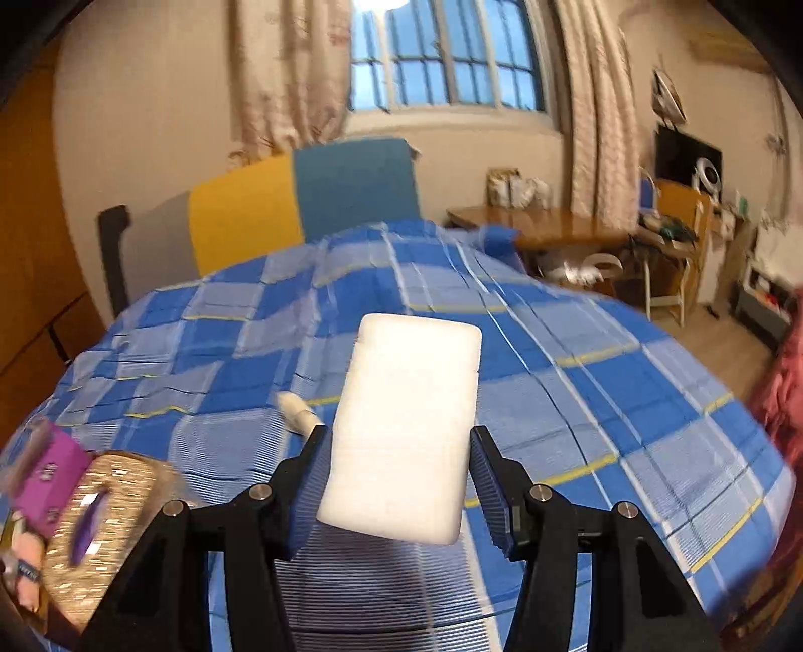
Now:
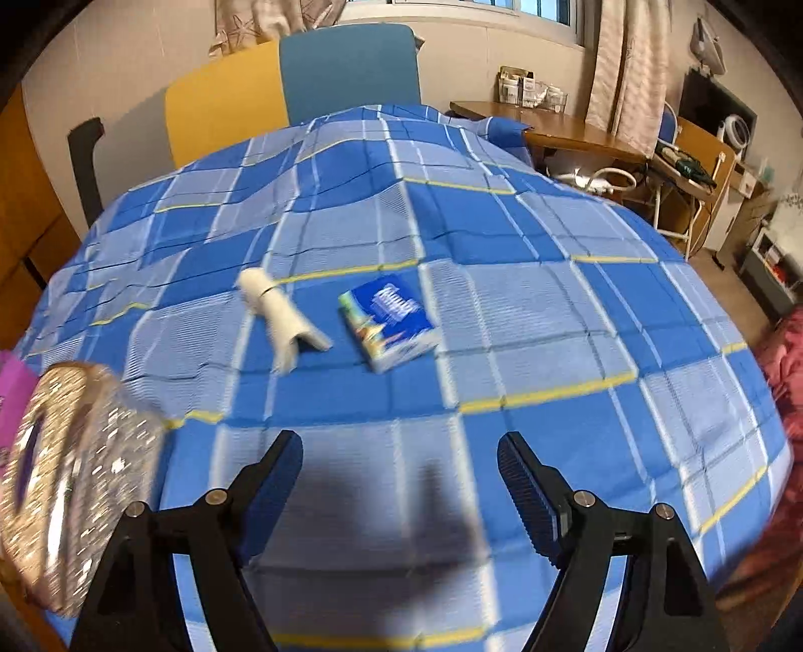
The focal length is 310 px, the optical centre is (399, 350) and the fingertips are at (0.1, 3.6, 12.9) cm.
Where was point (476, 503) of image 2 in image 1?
[479, 576]
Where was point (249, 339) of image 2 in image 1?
[287, 452]
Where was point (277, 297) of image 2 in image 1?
[310, 420]
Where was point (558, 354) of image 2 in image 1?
[545, 452]
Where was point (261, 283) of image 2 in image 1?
[295, 406]
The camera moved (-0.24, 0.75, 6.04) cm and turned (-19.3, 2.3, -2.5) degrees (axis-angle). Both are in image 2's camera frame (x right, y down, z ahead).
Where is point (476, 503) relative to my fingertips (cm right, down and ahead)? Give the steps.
Match in image 1: (479, 576)
Lens distortion: too large to triangulate
Depth by eye ~ 16.9 cm
Right of the camera ~ 4.7 cm
Down from the camera ~ 9.4 cm
Offset = (right, down, depth) - fingertips = (4.7, 9.4, 16.9) - (0.1, 3.6, 12.9) = (4.6, 5.8, 4.0) cm
Would the fingertips close on that exact spot? no
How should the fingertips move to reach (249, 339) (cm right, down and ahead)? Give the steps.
Match in image 1: (287, 452)
Lens distortion: too large to triangulate
Depth by eye ~ 25.9 cm
Right of the camera ~ -13.7 cm
Down from the camera ~ -1.1 cm
Offset = (right, down, depth) - fingertips = (-13.7, -1.1, 25.9) - (0.1, 3.6, 12.9) = (-13.8, -4.7, 13.0) cm
Would the fingertips close on that exact spot? no
